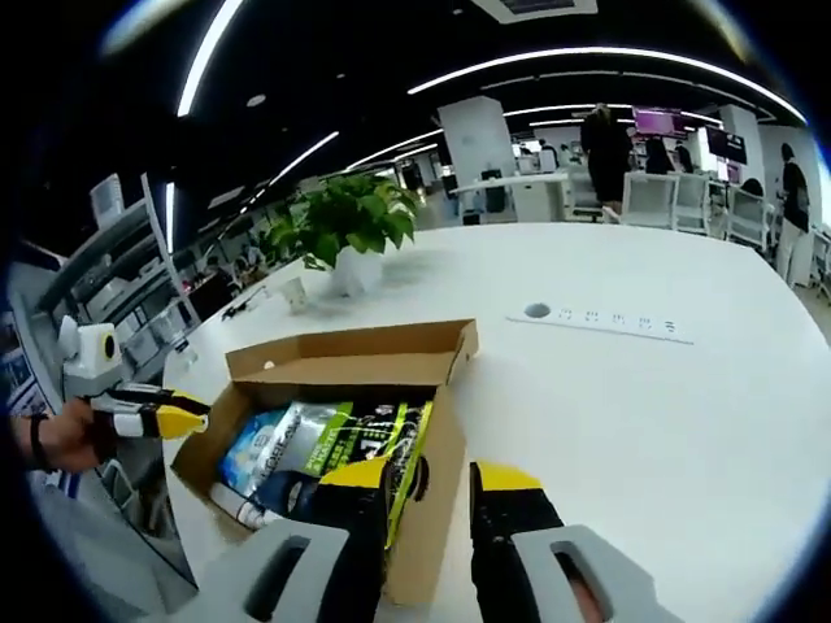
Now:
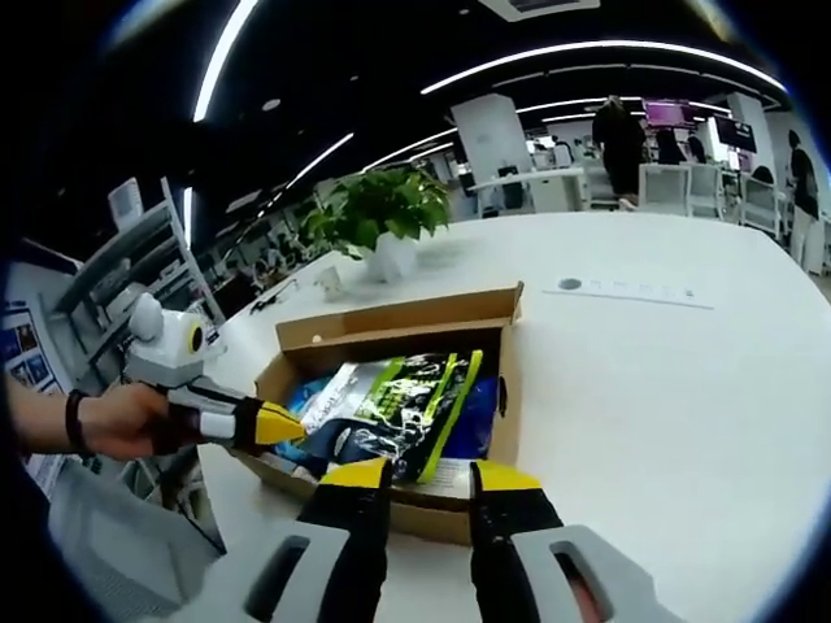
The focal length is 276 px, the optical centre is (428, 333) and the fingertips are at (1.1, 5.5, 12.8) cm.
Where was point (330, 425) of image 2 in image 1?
[280, 476]
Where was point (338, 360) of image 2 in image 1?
[287, 394]
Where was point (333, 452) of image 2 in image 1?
[286, 507]
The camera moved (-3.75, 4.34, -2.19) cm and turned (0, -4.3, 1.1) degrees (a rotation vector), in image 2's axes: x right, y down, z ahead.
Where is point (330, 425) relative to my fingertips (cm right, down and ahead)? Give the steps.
Match in image 1: (280, 476)
Lens distortion: too large to triangulate
Depth by eye ≈ 21.2 cm
Right of the camera ≈ -8.2 cm
Down from the camera ≈ 7.7 cm
Offset = (right, down, depth) − fingertips = (-8.2, 7.7, 21.2) − (1.1, 5.5, 12.8) = (-9.3, 2.2, 8.4) cm
Would the fingertips close on that exact spot? no
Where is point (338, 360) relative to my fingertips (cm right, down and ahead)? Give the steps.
Match in image 1: (287, 394)
Lens distortion: too large to triangulate
Depth by eye ≈ 30.5 cm
Right of the camera ≈ -10.4 cm
Down from the camera ≈ 3.1 cm
Offset = (right, down, depth) − fingertips = (-10.4, 3.1, 30.5) − (1.1, 5.5, 12.8) = (-11.5, -2.4, 17.7) cm
Would the fingertips close on that exact spot? no
